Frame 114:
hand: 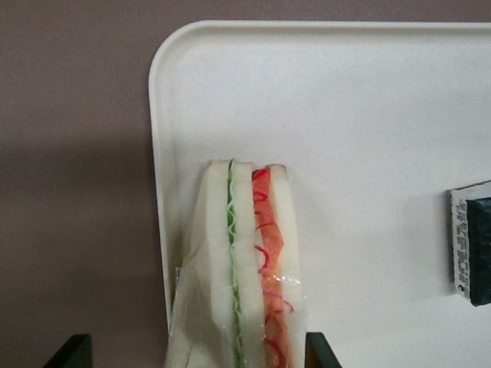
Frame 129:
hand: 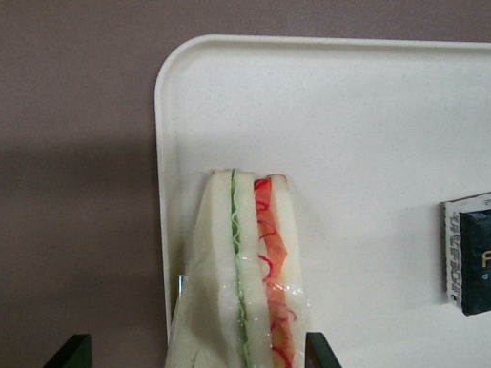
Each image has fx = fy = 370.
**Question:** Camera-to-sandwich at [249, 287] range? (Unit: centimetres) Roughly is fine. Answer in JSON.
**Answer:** {"value_cm": 17}

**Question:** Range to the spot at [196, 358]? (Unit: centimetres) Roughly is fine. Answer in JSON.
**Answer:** {"value_cm": 17}

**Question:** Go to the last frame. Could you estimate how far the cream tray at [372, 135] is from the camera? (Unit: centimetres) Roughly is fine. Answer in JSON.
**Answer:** {"value_cm": 23}

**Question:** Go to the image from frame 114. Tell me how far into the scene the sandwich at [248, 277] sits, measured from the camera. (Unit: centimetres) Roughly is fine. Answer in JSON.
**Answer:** {"value_cm": 17}

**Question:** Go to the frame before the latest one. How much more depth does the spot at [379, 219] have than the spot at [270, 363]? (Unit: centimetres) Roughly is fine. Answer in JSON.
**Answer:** {"value_cm": 8}

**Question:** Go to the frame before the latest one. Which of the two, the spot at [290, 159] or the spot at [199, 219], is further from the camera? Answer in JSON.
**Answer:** {"value": "spot at [290, 159]"}

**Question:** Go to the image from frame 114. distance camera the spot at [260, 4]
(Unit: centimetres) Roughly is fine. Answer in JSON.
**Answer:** {"value_cm": 21}

